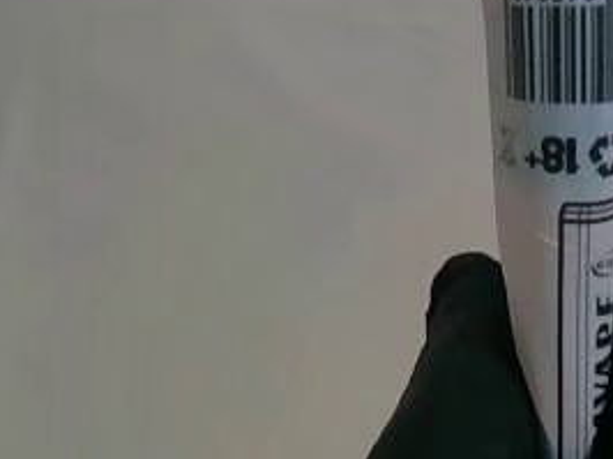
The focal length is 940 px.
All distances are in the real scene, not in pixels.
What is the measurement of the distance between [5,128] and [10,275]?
0.131 metres

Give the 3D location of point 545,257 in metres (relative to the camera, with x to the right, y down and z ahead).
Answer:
(0.018, 0.002, 0.071)

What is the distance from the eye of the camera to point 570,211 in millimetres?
69

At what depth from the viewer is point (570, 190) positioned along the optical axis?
0.069m

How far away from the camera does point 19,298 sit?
1.626ft

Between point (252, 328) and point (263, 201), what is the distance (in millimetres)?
94

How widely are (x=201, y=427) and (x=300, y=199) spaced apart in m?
0.154

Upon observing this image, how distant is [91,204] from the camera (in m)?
0.546

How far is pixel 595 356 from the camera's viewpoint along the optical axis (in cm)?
7.2

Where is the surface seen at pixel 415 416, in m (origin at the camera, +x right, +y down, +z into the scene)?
(0.008, 0.014, 0.073)

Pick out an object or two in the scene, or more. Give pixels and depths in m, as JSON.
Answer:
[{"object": "flattened white wrapper", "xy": [563, 155], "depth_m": 0.069}]

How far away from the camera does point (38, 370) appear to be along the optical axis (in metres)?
0.461

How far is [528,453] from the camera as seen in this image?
7.0 centimetres

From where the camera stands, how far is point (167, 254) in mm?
511

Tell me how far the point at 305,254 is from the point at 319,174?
0.220ft
